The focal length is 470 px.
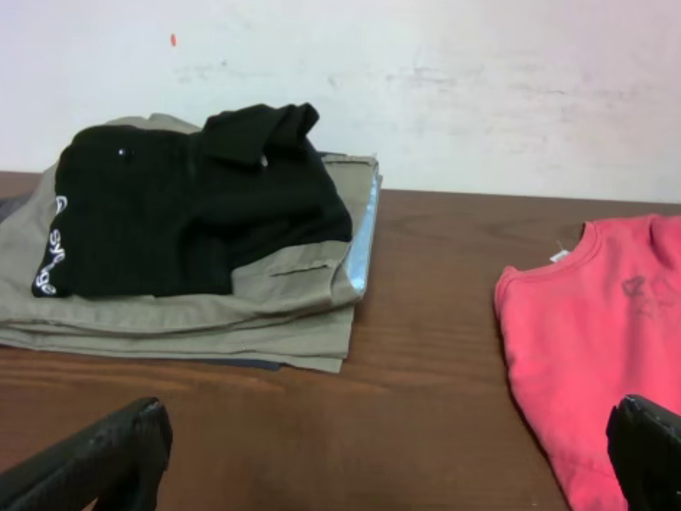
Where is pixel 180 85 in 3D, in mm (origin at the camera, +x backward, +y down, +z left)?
(-545, -190, 177)

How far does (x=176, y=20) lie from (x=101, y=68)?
10.3cm

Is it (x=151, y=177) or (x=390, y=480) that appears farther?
(x=151, y=177)

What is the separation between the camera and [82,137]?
391mm

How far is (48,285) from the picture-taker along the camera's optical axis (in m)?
0.33

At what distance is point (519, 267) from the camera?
454mm

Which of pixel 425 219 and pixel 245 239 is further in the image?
pixel 425 219

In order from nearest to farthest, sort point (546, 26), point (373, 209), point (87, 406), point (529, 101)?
point (87, 406)
point (373, 209)
point (546, 26)
point (529, 101)

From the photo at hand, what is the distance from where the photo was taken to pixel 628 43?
19.41 inches

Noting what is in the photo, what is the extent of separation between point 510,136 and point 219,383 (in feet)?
1.44

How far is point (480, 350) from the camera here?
1.153ft

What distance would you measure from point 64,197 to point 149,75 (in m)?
0.24

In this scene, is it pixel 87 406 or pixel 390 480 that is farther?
pixel 87 406

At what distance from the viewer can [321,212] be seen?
37.0 centimetres

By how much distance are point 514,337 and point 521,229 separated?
21.7 centimetres

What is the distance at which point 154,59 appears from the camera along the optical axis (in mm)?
532

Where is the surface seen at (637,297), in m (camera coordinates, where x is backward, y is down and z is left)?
(-0.396, 0.038, -0.269)

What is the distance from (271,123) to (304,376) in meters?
0.21

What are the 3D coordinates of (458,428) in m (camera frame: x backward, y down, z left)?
(-0.291, 0.110, -0.075)

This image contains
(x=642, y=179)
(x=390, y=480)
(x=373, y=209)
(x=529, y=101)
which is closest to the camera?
(x=390, y=480)

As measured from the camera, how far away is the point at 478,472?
0.26 metres

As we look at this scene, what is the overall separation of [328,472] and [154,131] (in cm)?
29.5

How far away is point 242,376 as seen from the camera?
0.33 meters
